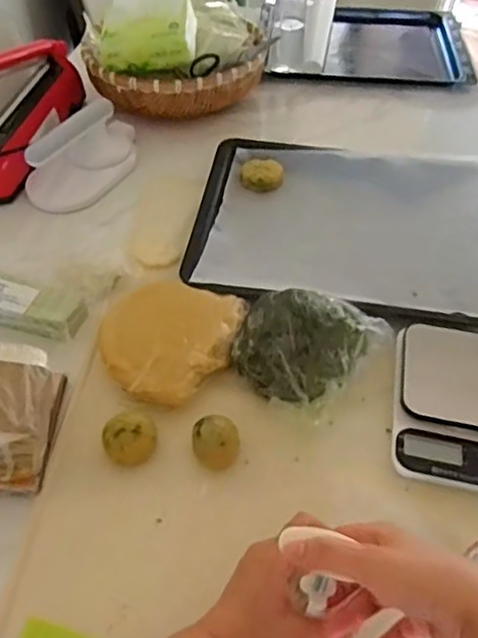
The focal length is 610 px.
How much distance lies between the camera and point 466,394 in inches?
24.18

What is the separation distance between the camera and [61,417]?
62.5cm

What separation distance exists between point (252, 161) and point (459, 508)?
0.530m

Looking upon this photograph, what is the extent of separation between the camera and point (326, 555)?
0.389 metres

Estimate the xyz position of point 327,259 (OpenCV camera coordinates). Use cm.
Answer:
(11.2, -7.6, 77.4)

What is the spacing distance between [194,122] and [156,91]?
0.103 meters

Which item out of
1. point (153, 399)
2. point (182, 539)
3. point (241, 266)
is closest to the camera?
point (182, 539)

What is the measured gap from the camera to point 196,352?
634mm

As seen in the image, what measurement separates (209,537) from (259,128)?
2.313 feet

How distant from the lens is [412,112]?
1.027m

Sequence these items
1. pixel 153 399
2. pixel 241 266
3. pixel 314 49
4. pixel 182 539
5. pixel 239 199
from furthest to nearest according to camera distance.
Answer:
pixel 314 49 → pixel 239 199 → pixel 241 266 → pixel 153 399 → pixel 182 539

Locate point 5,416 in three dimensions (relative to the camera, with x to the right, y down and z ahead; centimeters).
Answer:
(-19.7, 8.2, 50.7)

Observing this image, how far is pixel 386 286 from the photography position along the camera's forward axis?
0.751 meters

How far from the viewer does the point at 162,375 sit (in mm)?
620

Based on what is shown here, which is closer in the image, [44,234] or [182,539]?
[182,539]

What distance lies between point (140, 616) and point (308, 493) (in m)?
0.184

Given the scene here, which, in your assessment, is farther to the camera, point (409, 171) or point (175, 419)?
point (409, 171)

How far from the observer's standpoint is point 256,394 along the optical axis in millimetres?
634

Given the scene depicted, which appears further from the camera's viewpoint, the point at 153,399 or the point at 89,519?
the point at 153,399

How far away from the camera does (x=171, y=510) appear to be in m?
0.565

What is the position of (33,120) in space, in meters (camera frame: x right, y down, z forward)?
(-0.308, -0.297, 0.883)

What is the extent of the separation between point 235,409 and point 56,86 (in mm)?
621

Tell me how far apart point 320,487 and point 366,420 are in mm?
87
